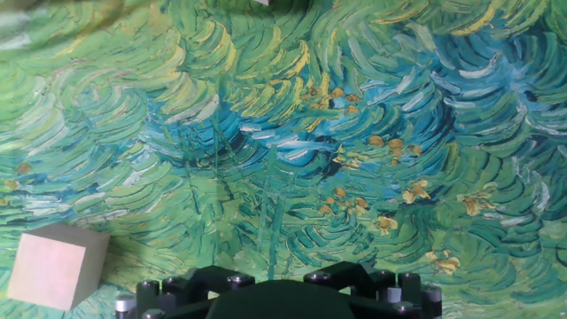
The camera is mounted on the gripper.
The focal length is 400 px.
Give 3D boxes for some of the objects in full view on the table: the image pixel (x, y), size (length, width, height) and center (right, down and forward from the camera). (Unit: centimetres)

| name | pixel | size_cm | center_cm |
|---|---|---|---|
| wooden cube | [58, 266] | [6.2, 6.1, 6.1] | [-20.8, 9.7, 38.5] |

